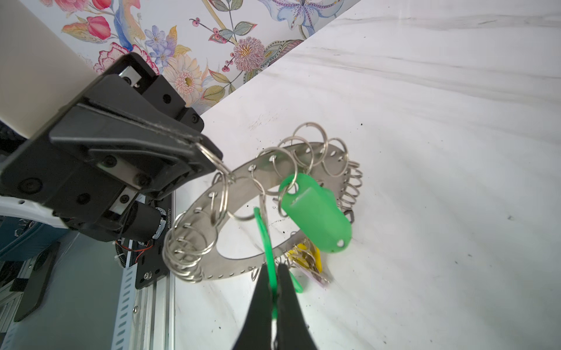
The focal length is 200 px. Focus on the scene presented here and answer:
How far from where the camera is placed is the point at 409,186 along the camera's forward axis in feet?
0.794

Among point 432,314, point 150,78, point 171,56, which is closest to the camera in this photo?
point 150,78

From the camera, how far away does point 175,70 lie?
514 millimetres

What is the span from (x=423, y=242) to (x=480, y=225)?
0.177 ft

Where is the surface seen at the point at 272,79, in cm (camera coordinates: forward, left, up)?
(47.9, 0.2, 19.7)

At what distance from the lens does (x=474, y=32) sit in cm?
30.4

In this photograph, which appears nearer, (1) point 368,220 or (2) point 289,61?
(1) point 368,220

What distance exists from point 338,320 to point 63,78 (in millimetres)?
294

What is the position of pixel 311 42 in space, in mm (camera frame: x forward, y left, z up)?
(481, -95, 282)

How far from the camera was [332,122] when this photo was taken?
339 millimetres

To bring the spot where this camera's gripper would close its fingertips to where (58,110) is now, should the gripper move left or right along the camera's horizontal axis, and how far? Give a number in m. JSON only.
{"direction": "left", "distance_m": 0.121}

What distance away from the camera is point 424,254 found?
0.676 feet

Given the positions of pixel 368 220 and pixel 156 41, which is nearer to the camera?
pixel 368 220

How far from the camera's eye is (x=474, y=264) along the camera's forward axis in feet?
0.613

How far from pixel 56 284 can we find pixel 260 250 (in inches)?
21.23

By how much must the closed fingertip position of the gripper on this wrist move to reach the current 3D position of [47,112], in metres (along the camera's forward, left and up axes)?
(0.014, 0.124, 0.078)

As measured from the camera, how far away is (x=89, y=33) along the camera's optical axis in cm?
41.8

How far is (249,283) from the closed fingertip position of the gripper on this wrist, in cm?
20.5

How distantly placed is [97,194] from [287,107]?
34.5 centimetres

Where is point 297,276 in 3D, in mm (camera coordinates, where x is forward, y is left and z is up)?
(248, -30, -132)

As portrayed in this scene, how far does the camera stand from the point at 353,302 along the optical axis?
0.212 meters

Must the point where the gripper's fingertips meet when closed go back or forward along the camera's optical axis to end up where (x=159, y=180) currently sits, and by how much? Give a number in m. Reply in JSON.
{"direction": "forward", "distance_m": 0.032}

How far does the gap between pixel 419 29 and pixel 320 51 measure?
0.610 ft

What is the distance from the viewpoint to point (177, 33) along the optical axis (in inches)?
18.25

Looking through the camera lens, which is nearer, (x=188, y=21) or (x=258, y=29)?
(x=188, y=21)

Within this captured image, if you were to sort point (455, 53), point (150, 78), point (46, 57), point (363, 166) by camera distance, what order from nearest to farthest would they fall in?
point (46, 57) → point (150, 78) → point (363, 166) → point (455, 53)

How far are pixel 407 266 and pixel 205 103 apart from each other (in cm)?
58.9
